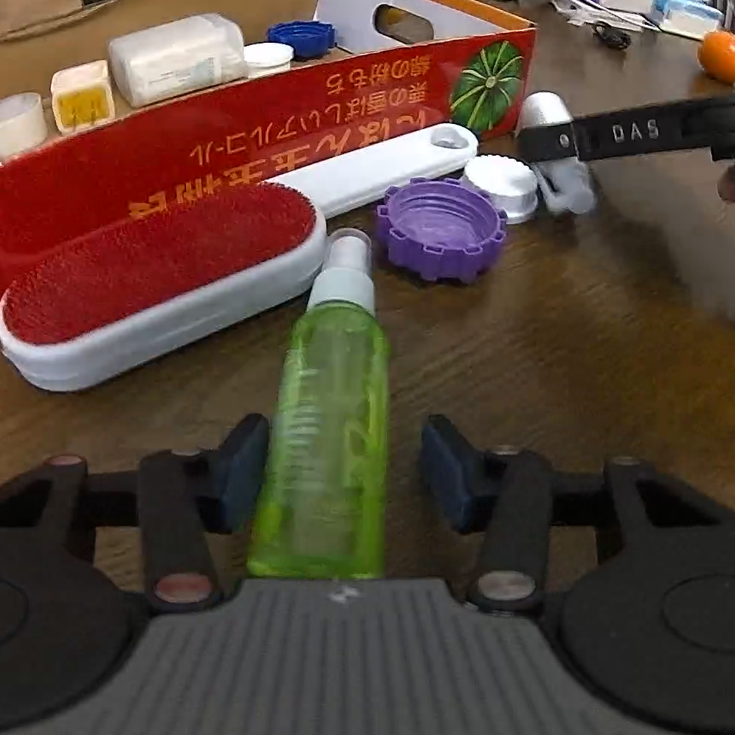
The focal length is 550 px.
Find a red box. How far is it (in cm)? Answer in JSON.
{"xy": [218, 153], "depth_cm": 21.5}
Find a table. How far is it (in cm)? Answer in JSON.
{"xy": [572, 330], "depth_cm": 20.8}
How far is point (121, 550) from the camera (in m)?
0.140
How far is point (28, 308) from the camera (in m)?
0.172
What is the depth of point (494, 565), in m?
0.065
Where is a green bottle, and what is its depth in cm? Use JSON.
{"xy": [332, 419], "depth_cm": 13.3}
